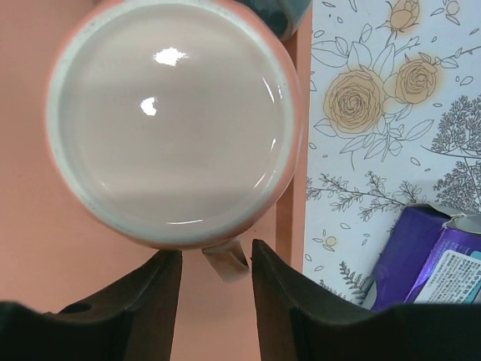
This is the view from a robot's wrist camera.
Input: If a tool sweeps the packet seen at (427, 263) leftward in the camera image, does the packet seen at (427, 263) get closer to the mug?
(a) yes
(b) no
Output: a
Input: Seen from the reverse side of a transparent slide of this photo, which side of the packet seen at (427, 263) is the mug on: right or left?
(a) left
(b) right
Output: b
